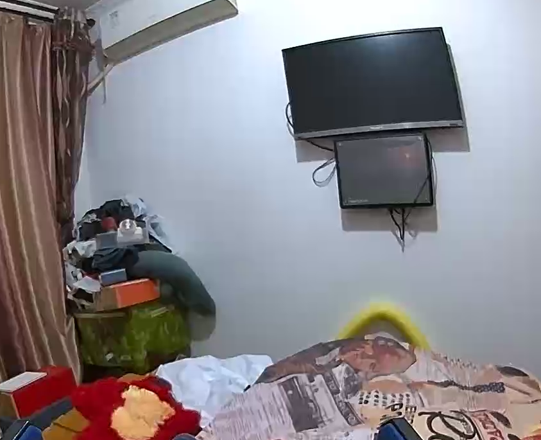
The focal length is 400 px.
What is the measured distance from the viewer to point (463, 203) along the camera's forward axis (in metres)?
1.514

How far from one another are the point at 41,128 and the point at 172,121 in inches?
29.62

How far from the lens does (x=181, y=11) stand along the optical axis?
6.050ft

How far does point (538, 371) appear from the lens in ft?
4.467

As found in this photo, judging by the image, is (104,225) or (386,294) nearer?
(386,294)

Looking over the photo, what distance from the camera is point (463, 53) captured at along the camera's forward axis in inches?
57.68

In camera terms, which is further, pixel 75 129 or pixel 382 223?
pixel 75 129

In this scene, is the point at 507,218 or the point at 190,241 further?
the point at 190,241

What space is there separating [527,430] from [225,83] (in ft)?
6.142

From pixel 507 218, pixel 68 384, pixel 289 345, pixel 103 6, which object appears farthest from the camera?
pixel 103 6

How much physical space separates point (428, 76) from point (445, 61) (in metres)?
0.109

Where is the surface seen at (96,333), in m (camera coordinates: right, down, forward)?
(-0.834, 0.526, 1.707)

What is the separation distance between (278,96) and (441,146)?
76.9cm

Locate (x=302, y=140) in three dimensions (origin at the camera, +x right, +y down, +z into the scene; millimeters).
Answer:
(152, -364, 1788)

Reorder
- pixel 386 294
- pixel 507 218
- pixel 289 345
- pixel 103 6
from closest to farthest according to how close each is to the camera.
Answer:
1. pixel 507 218
2. pixel 386 294
3. pixel 289 345
4. pixel 103 6

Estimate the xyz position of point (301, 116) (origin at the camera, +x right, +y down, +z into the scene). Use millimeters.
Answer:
(147, -460, 1710)

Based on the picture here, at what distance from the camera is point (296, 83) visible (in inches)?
67.25

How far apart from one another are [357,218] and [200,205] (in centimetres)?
80.2

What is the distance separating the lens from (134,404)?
2.415 ft

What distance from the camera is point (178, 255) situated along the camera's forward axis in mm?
2076

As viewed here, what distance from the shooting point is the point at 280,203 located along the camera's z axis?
1.844 metres

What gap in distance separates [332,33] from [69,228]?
179.2cm

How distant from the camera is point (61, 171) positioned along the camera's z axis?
6.799 feet
